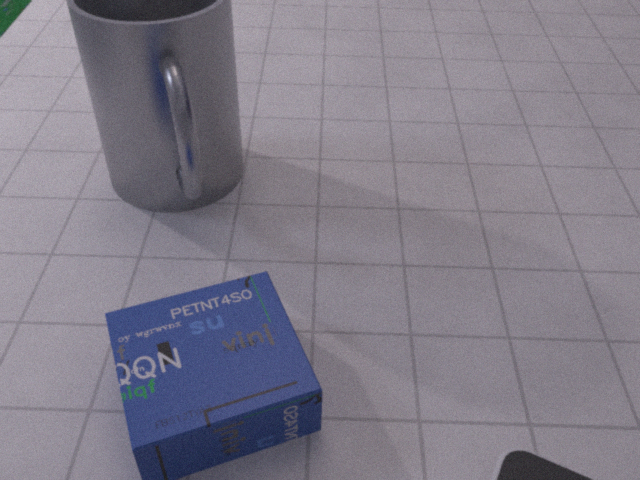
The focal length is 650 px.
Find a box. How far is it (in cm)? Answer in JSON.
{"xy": [211, 377], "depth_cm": 25.3}
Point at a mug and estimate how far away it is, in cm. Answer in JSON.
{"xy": [143, 103], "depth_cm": 32.2}
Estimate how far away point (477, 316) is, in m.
0.317
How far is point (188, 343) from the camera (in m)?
0.265
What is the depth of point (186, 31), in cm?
30.4
